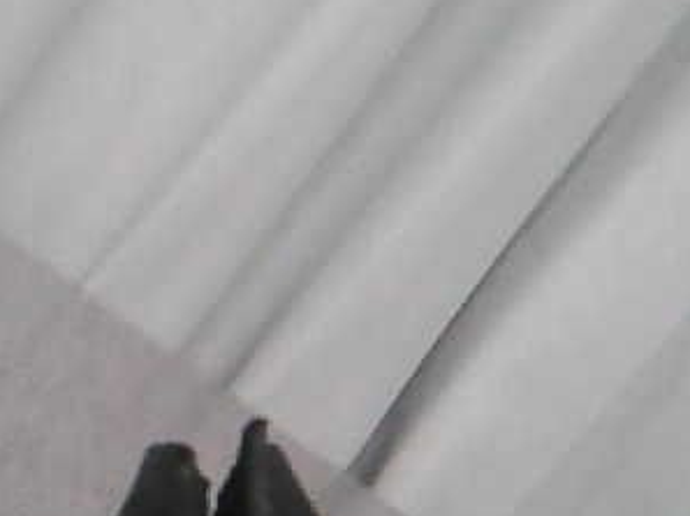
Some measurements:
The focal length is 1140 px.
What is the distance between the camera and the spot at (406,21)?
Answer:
Close to 60.4 cm.
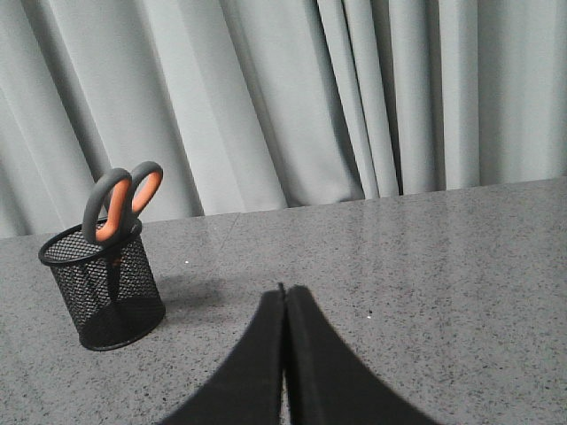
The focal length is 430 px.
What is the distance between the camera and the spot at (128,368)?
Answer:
Close to 37.2 cm.
